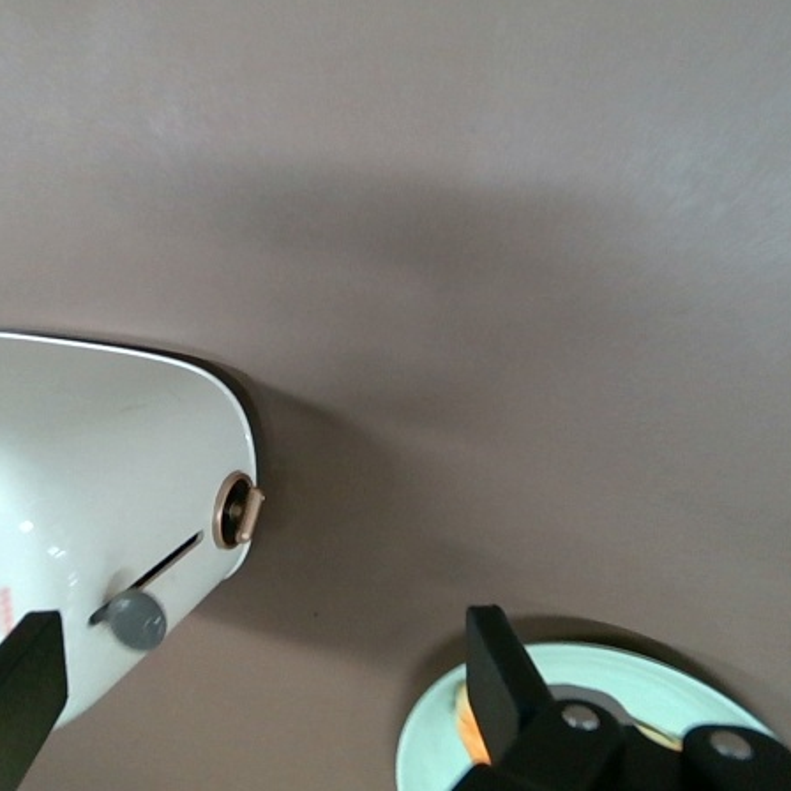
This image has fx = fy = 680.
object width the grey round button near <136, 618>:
2.4 centimeters
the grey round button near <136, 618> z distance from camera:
25.6 centimeters
